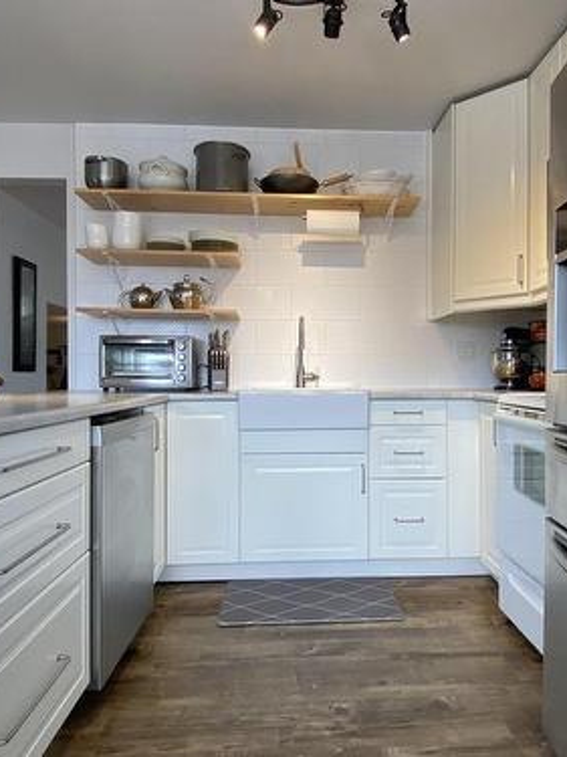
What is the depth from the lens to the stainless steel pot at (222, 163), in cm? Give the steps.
Edges: (194, 166), (249, 166)
Real span parallel to the image plane: about 28.2 cm
Span in pixels = 249 - 194 = 55 px
Focal length: about 590 px
Depth = focal length * real span / span in pixels = 590 * 28.2 / 55 = 302.5 cm
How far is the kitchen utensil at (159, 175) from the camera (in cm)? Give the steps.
Edges: (137, 171), (188, 174)
Real span parallel to the image plane: about 25.4 cm
Span in pixels = sqrt((188 - 137)^2 + (174 - 171)^2) = 51 px
Depth = focal length * real span / span in pixels = 590 * 25.4 / 51 = 293.8 cm
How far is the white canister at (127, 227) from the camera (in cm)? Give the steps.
Edges: (127, 211), (127, 249)
Real span parallel to the image plane: about 19.7 cm
Span in pixels = 249 - 211 = 38 px
Depth = focal length * real span / span in pixels = 590 * 19.7 / 38 = 305.9 cm
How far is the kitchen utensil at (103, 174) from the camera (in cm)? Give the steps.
Edges: (83, 171), (128, 171)
Real span parallel to the image plane: about 22.7 cm
Span in pixels = 128 - 83 = 45 px
Depth = focal length * real span / span in pixels = 590 * 22.7 / 45 = 297.6 cm
